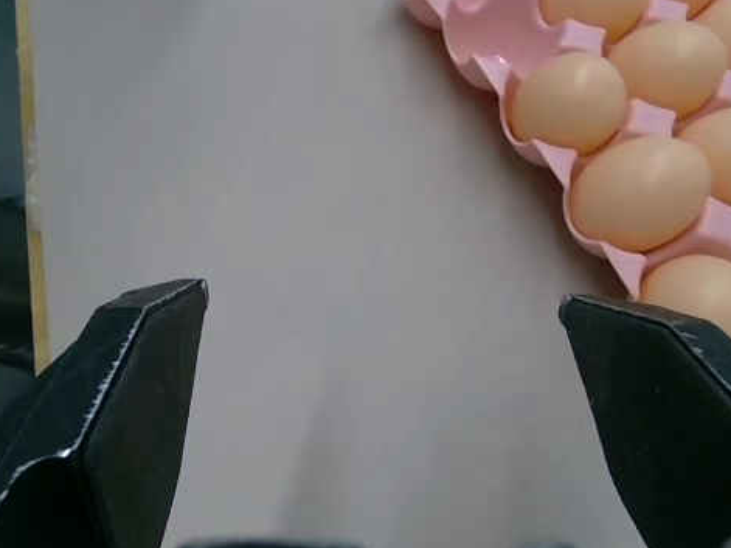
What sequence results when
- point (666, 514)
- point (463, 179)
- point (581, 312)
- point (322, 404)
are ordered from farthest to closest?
point (463, 179)
point (322, 404)
point (581, 312)
point (666, 514)

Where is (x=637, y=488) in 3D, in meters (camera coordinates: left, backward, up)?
(-0.037, -0.084, -0.029)

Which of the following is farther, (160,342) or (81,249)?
(81,249)

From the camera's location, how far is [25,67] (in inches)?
10.18

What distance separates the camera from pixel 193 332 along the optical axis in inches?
3.79

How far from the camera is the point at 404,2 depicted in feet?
0.971

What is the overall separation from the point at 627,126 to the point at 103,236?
0.202 metres

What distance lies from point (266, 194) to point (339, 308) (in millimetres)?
56

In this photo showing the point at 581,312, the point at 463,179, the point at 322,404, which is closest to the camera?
the point at 581,312

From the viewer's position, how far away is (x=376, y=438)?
0.664ft

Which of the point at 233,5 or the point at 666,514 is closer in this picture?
the point at 666,514

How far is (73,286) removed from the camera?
8.62 inches

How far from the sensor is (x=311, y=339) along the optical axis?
216 mm

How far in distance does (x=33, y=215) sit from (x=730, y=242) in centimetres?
25.6

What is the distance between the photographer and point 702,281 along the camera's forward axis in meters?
0.202

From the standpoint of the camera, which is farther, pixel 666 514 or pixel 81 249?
pixel 81 249

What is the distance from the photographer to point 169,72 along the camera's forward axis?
264 mm

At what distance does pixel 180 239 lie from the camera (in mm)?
230

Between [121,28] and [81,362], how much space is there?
0.255m

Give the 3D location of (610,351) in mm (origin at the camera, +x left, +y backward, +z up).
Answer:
(-35, -89, -11)

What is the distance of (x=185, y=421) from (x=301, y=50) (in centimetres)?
22.2

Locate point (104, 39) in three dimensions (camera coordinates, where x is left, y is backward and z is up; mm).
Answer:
(118, -270, 106)

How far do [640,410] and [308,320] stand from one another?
5.83 inches
